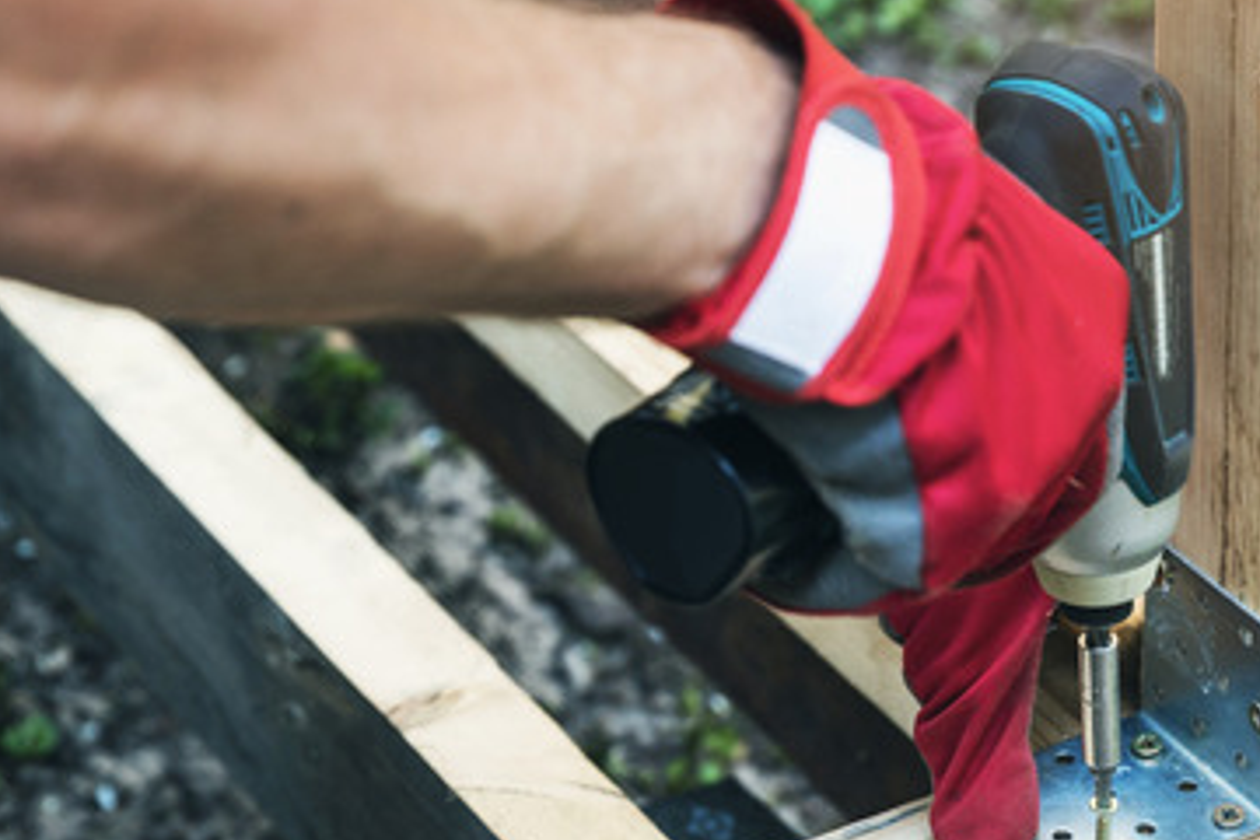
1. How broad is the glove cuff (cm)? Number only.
6.8
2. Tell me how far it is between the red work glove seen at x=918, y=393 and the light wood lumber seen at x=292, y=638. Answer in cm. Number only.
51.4
